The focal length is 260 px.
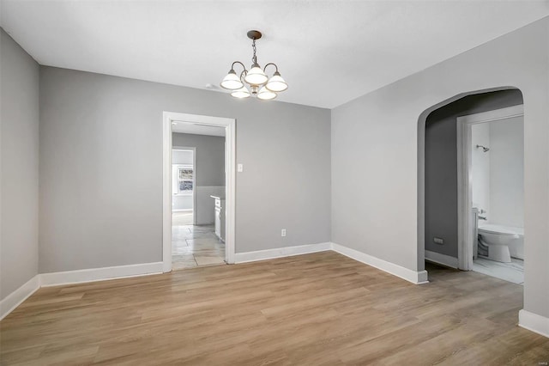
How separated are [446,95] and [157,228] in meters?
3.90

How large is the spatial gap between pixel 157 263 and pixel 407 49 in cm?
392

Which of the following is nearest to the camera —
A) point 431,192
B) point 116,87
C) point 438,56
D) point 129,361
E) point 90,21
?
point 129,361

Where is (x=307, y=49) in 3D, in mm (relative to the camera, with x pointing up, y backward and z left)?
(1365, -2676, -338)

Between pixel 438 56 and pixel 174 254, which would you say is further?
pixel 174 254

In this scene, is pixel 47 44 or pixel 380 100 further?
pixel 380 100

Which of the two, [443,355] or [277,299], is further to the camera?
[277,299]

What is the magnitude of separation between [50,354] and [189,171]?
9.46 m

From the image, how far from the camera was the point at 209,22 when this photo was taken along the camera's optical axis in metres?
2.23

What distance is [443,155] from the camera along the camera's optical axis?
13.0 feet

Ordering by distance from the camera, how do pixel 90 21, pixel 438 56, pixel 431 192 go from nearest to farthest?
1. pixel 90 21
2. pixel 438 56
3. pixel 431 192

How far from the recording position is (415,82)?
3240 mm

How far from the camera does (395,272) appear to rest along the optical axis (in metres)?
3.46

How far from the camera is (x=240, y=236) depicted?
13.3 feet

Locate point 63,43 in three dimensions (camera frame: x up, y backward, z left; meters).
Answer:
(1.37, -2.57, 2.08)

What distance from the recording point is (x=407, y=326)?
224cm

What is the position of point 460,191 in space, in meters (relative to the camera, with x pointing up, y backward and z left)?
(-0.12, -3.71, -2.63)

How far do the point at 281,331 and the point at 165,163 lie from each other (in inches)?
101

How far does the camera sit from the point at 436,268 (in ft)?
12.3

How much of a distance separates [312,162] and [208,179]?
412 centimetres

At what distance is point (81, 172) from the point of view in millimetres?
3209

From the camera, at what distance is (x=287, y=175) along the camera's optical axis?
174 inches

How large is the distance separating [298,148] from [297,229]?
1.40 m
